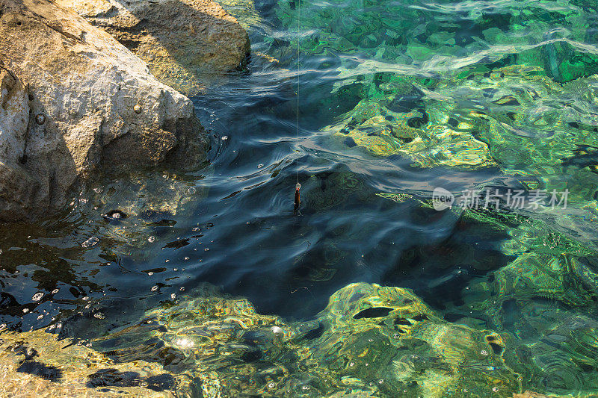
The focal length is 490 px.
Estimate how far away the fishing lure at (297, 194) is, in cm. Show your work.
Opposite edges: (297, 182), (297, 210)
Actual span ~ 23.2 cm
Span in the image = 210 - 182 = 28 px
Depth = focal length * actual span / span in the image = 490 * 23.2 / 28 = 406.0 cm
